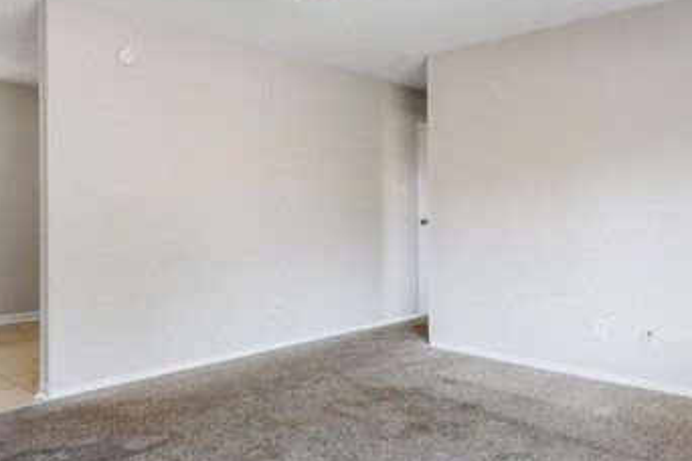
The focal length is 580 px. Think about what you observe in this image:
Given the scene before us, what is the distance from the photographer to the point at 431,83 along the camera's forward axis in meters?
4.80

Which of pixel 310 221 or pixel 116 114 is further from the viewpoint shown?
pixel 310 221

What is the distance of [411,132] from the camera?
6.04 metres

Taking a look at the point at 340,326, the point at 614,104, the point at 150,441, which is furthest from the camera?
the point at 340,326

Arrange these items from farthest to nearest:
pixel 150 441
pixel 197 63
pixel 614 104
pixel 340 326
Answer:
pixel 340 326, pixel 197 63, pixel 614 104, pixel 150 441

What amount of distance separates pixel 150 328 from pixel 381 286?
230cm

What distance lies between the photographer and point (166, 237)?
431cm

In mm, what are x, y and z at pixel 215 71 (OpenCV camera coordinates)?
(-977, -1220, 4532)

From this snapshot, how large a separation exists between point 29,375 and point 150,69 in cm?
235

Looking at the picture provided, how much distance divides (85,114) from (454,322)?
121 inches

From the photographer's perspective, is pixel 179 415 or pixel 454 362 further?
pixel 454 362

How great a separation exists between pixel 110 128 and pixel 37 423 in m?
1.85

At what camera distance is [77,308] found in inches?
152

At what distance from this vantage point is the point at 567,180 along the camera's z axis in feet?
12.9

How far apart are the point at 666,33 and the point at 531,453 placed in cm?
268

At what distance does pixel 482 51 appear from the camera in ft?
14.6

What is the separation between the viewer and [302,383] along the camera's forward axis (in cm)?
391

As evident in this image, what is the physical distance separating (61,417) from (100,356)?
0.58 metres

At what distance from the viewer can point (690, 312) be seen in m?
3.35

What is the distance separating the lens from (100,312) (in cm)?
397

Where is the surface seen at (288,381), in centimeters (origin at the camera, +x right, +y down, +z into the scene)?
(-37, 102, 397)

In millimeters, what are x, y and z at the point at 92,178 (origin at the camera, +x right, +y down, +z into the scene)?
(-1621, -337, 3924)

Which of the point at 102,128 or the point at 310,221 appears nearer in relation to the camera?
the point at 102,128
